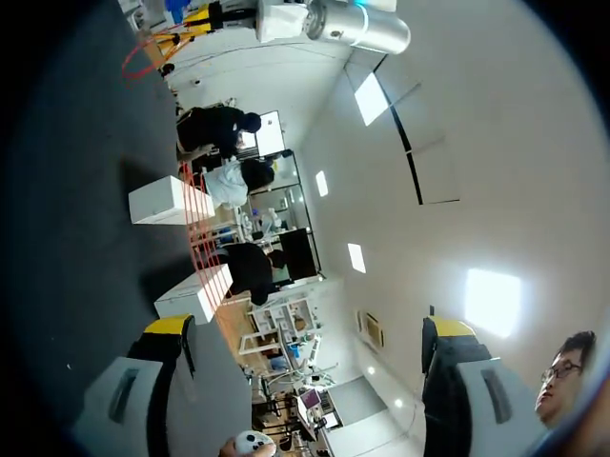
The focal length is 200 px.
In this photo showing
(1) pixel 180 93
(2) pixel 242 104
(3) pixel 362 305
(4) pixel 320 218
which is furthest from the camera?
(4) pixel 320 218

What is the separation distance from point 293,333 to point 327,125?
5.019m

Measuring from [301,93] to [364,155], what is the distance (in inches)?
66.85

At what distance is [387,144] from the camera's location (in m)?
2.269

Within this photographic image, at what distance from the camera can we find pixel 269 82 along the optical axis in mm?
2476

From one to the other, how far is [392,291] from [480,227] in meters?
2.001

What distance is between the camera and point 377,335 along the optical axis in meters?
3.704

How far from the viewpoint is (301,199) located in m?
5.648

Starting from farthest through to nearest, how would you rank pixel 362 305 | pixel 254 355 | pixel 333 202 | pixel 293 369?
pixel 333 202 > pixel 362 305 > pixel 254 355 > pixel 293 369

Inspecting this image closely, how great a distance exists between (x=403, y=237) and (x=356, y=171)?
4.726 ft

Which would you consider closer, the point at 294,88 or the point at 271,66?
the point at 271,66

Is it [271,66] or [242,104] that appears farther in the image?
[242,104]

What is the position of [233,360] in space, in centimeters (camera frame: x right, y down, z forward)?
(-28.1, 46.4, 58.4)

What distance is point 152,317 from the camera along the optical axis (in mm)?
263

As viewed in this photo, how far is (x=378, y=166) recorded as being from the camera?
2.616 m

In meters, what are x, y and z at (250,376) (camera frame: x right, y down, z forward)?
(-0.849, 2.031, 2.215)

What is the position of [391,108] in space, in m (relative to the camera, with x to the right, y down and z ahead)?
(0.958, -1.481, 1.909)

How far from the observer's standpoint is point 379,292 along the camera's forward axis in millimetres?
3396

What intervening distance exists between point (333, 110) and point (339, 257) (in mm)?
3525

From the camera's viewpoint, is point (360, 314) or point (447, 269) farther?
point (360, 314)

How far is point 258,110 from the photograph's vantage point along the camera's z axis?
329.2 centimetres

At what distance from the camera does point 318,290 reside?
5.069 meters

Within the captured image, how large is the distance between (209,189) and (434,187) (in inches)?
80.49
